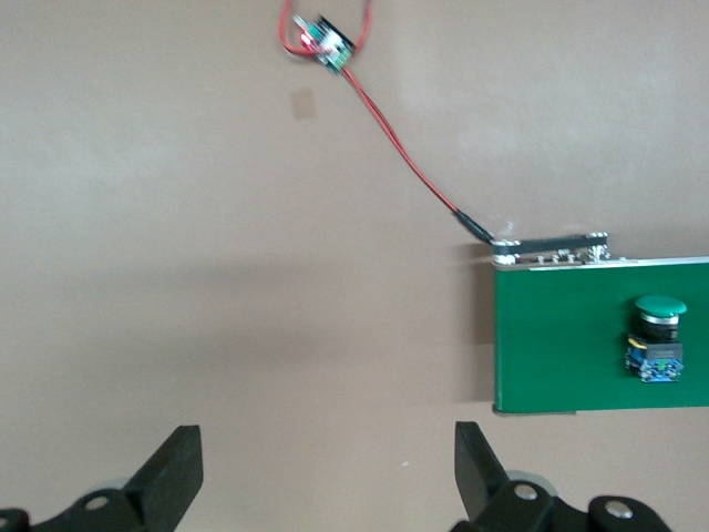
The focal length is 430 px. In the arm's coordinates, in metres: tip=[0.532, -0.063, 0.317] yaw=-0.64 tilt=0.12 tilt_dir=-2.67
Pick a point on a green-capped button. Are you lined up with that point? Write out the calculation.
Green-capped button: at (656, 305)
Going straight down, the gripper lands at: (364, 268)
Offset right in the picture: about 0.278 m
Offset up in the picture: about -0.022 m
Picture right, in the arm's axes = (cos(yaw), sin(yaw)) = (cos(-0.64), sin(-0.64)) = (0.802, -0.597)
Picture up, in the arm's axes = (-sin(yaw), cos(yaw)) = (0.597, 0.802)
Move = offset right * picture right + offset up * picture up = 0.278 * (0.802, -0.597) + (-0.022) * (0.597, 0.802) = (0.210, -0.184) m
Goal = tip + move = (0.532, -0.063) + (0.210, -0.184) = (0.742, -0.247) m
Length of the move = sqrt(0.210^2 + (-0.184)^2) = 0.279 m
Lined up (within 0.02 m)? 0.279 >= 0.02, so no
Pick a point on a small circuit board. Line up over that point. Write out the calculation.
Small circuit board: at (321, 36)
Going straight down, the gripper lands at: (364, 268)
Offset right in the picture: about -0.039 m
Offset up in the picture: about 0.244 m
Picture right, in the arm's axes = (cos(yaw), sin(yaw)) = (cos(-0.64), sin(-0.64)) = (0.802, -0.597)
Picture up, in the arm's axes = (-sin(yaw), cos(yaw)) = (0.597, 0.802)
Move = offset right * picture right + offset up * picture up = -0.039 * (0.802, -0.597) + 0.244 * (0.597, 0.802) = (0.114, 0.219) m
Goal = tip + move = (0.532, -0.063) + (0.114, 0.219) = (0.646, 0.156) m
Length of the move = sqrt(0.114^2 + 0.219^2) = 0.247 m
Already lined up (within 0.02 m)? 0.247 >= 0.02, so no
